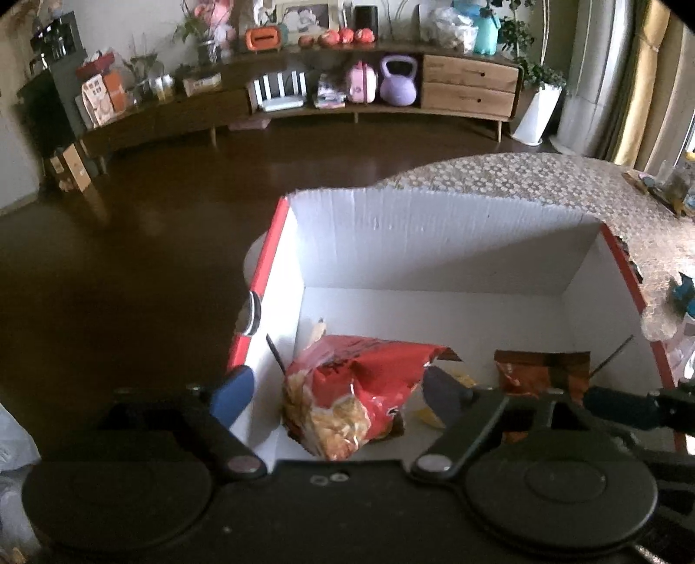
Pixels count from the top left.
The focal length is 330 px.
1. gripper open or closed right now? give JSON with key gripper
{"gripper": "open"}
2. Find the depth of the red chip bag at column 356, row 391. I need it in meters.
0.16 m
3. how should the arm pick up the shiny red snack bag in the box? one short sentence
Pinch it gently by a loose edge of the wrapper so the contents don't get crushed.
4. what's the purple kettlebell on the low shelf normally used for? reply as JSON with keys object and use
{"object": "purple kettlebell", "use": "strength training and exercise"}
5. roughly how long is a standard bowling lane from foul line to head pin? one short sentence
It's 60 feet, or about 18.3 metres, from the foul line to the head pin.
